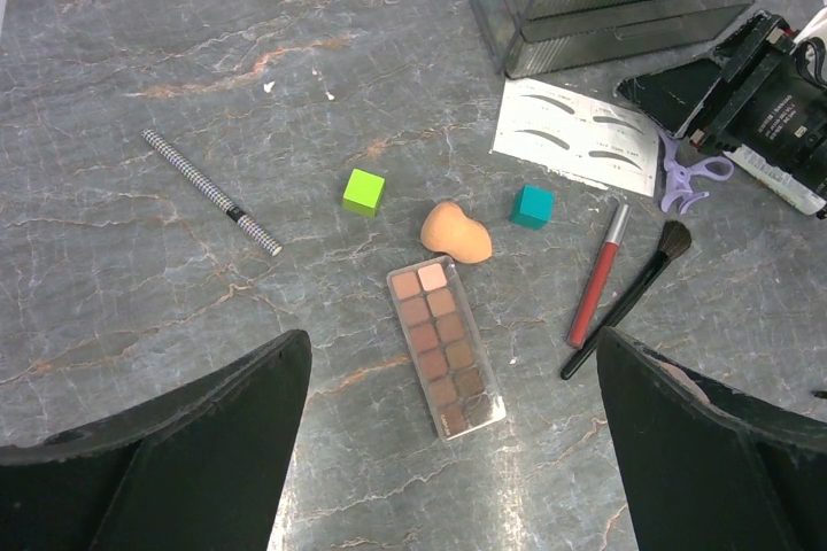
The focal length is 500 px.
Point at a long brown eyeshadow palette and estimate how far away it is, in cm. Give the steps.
Position in the image: (448, 355)
Endpoints: (417, 264), (474, 429)
Apparent span = √((474 - 417)² + (429 - 264)²) = 175 px
Real span ≈ 12.9 cm
Depth = focal length × real span / apparent span = 500 × 12.9 / 175 = 36.9 cm
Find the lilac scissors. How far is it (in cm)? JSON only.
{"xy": [681, 194], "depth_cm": 43.9}
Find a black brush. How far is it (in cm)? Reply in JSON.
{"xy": [674, 240], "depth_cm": 42.8}
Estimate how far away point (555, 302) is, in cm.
40.1
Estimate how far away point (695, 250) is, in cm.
44.1
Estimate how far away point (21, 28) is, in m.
0.360
